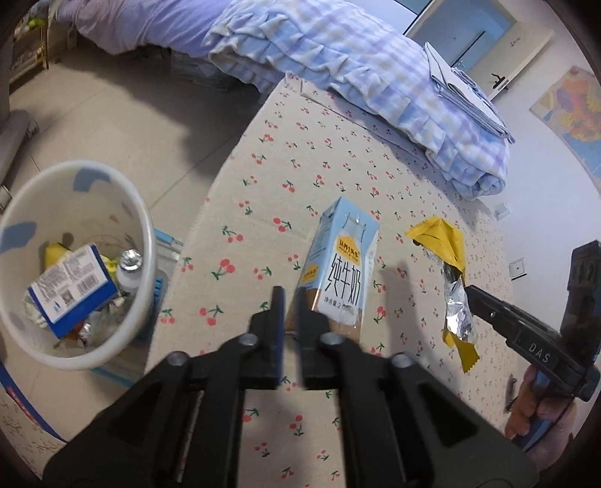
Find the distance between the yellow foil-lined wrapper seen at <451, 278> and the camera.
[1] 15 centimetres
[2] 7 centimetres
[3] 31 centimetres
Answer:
[1] 15 centimetres
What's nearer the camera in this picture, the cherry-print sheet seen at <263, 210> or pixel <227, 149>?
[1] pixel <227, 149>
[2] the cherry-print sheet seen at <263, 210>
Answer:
[2] the cherry-print sheet seen at <263, 210>
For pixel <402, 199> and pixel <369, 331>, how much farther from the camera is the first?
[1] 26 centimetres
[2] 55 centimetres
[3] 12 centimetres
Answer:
[3] 12 centimetres
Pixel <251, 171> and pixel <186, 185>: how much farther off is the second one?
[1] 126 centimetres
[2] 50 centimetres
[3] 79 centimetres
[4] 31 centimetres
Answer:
[4] 31 centimetres
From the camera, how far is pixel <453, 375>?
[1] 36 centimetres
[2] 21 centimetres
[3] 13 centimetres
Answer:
[2] 21 centimetres
